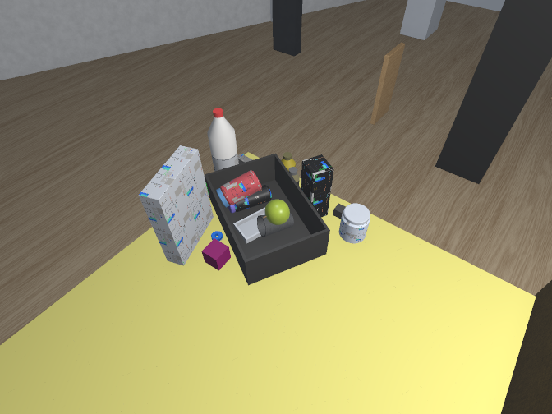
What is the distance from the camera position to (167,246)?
101.4 centimetres

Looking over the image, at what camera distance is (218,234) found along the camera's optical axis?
113.9cm

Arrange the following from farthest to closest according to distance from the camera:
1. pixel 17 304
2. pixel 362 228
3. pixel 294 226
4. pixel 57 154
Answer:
1. pixel 57 154
2. pixel 17 304
3. pixel 294 226
4. pixel 362 228

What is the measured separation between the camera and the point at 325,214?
46.84 inches

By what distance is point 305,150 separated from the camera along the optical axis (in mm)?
2429

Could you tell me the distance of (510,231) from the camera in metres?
1.931

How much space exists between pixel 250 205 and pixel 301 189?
18.2 centimetres

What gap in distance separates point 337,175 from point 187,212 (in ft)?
4.661

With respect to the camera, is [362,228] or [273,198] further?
[273,198]

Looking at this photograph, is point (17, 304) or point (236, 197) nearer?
point (236, 197)

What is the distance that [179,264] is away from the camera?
1071 millimetres

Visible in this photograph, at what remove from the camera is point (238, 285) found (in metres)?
1.022

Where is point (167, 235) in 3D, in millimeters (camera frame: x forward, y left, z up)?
(964, 296, -77)

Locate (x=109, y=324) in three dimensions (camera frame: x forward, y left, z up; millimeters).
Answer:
(950, 448, -315)

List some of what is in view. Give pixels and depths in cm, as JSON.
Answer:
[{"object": "jar", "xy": [354, 223], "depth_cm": 104.2}, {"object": "box", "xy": [178, 204], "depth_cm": 95.1}]

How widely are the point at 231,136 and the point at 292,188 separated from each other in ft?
0.851

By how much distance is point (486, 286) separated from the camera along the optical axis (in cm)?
100.6

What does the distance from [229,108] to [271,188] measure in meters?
1.709
